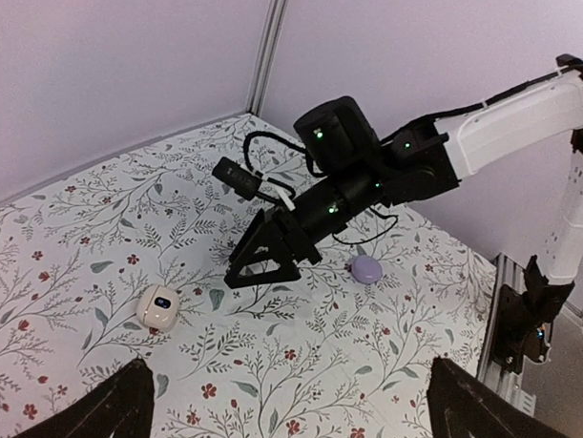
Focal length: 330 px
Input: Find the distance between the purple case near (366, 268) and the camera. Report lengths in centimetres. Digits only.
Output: 47.5
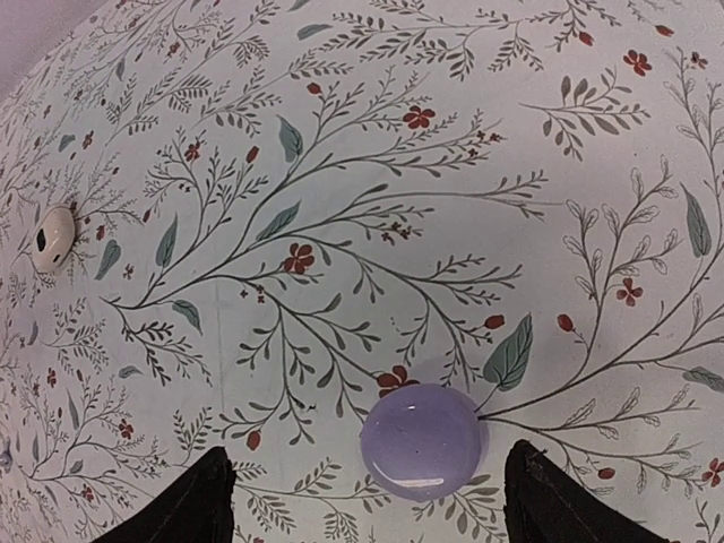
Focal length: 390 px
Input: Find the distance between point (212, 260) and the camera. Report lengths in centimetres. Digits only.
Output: 19.7
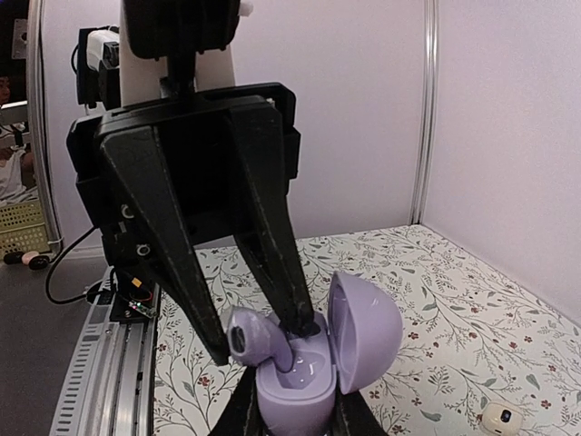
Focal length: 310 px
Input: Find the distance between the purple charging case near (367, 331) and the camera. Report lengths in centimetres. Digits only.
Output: 6.7
